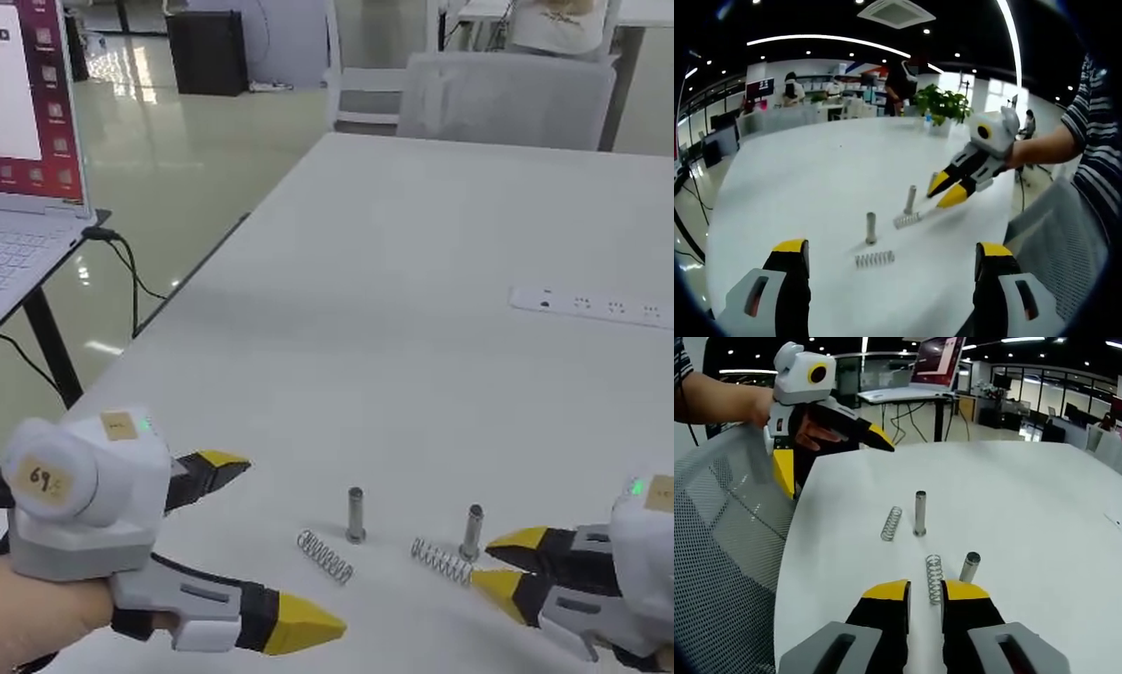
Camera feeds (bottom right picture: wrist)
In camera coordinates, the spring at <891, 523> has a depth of 24.5 centimetres.
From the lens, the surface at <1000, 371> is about 419.3 centimetres away.
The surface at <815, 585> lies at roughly 17.5 centimetres from the camera.
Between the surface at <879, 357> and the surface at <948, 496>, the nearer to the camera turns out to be the surface at <948, 496>.
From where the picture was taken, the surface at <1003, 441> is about 57.4 centimetres away.
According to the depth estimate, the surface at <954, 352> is 42.2 centimetres from the camera.
